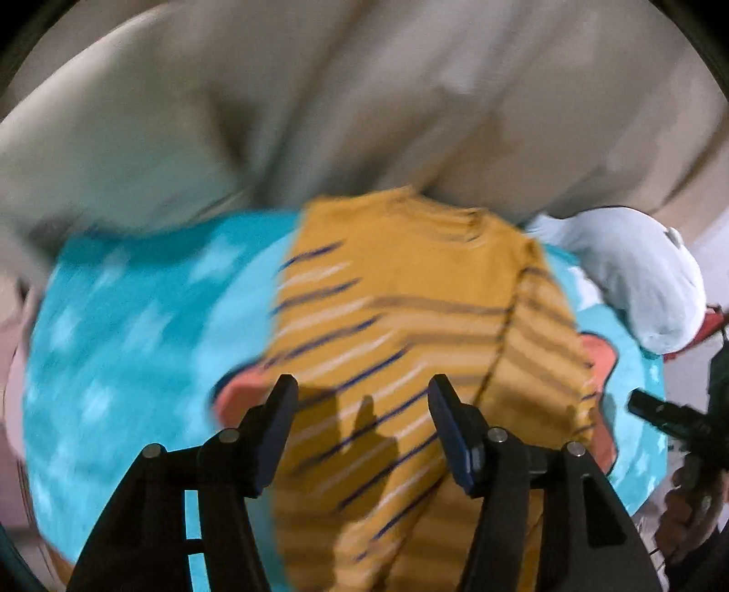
<question>Which is more close to camera, point (296,502) or the small mustard-yellow sweater at (410,328)?</question>
<answer>point (296,502)</answer>
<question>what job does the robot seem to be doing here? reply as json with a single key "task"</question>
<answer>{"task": "folding clothes"}</answer>
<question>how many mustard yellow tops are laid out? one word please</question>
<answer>one</answer>
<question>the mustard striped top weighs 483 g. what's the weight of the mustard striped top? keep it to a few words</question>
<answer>483 g</answer>
<question>Please give distance of point (148,343) from the small mustard-yellow sweater at (410,328). Answer in cm.</question>
<answer>27.3 cm</answer>
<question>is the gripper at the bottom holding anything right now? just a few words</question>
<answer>no, nothing gripped</answer>
<question>How far is the turquoise cartoon blanket at (137,328) from where the picture was taken (cm)?</question>
<answer>22.6 cm</answer>
<question>What is the Euclidean distance between the turquoise cartoon blanket at (137,328) and point (296,502) (cm)?</question>
<answer>23.7 cm</answer>
